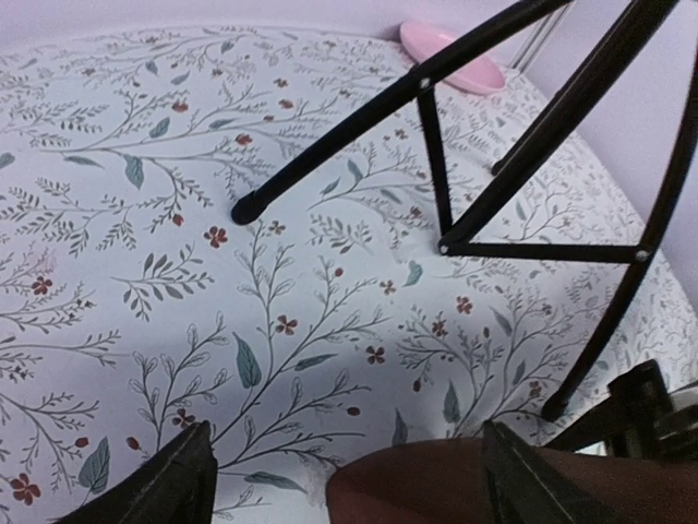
Prompt: which is nearer, pixel 530,144 or pixel 520,75
Reply in plain English.
Response: In the depth comparison of pixel 530,144 and pixel 520,75, the closer one is pixel 530,144.

Prompt: Which of pixel 111,312 and pixel 433,43 is at the greater distance from the camera? Reply in plain English.
Response: Between pixel 111,312 and pixel 433,43, the object deeper in the scene is pixel 433,43.

Prompt: Which is farther out, pixel 423,425 or pixel 573,236? Reply in plain English.
Response: Of pixel 423,425 and pixel 573,236, the camera is farther from pixel 573,236.

Prompt: Length of the straight line joining pixel 520,75 and pixel 423,425? Reply in plain English.
Response: Pixel 520,75 and pixel 423,425 are 76.5 cm apart.

Prompt: Please determine how far apart pixel 109,97 and pixel 433,43 are. Reply in plain English.
Response: The direct distance between pixel 109,97 and pixel 433,43 works out to 52.4 cm.

Prompt: What's the distance from my viewpoint to pixel 109,97? Reply in plain English.
Response: Looking through the camera, pixel 109,97 is about 28.4 cm away.

